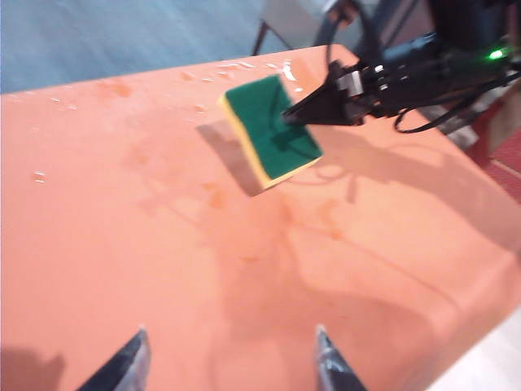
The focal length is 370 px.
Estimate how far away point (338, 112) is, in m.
0.35
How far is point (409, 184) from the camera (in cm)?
51.4
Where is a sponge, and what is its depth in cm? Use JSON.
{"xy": [279, 148], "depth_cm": 38.1}
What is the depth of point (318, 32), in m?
0.79
